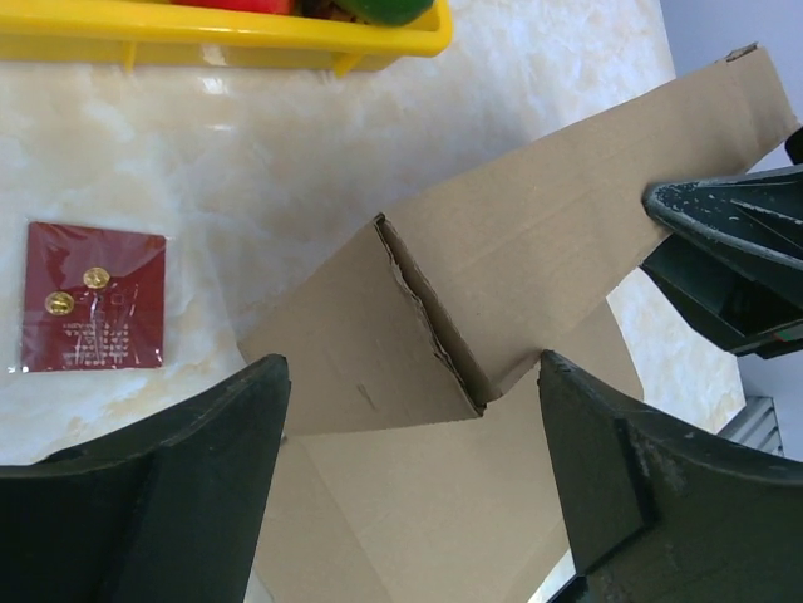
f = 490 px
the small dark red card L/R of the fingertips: Left
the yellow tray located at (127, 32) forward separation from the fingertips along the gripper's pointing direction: 0.137 m
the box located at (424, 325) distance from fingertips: 0.020 m
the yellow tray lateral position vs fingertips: 0.121 m to the left
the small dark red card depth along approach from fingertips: 0.061 m
